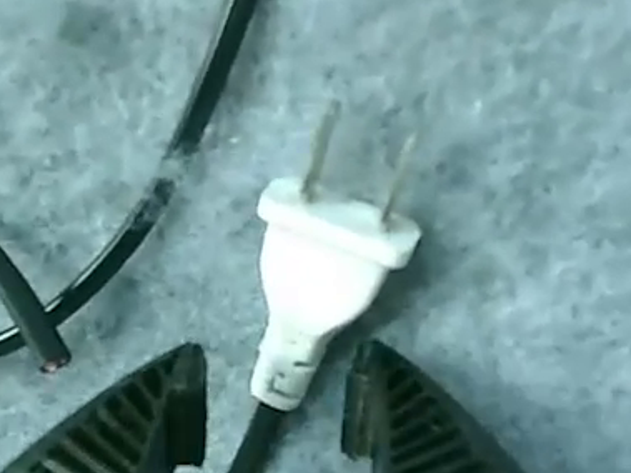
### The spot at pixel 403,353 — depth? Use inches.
5 inches

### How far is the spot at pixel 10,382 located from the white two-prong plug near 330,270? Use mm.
77 millimeters

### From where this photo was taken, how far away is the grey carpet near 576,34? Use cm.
10 centimeters

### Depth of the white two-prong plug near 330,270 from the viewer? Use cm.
12 centimeters

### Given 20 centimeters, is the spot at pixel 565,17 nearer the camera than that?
Yes

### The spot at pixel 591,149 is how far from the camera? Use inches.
4 inches

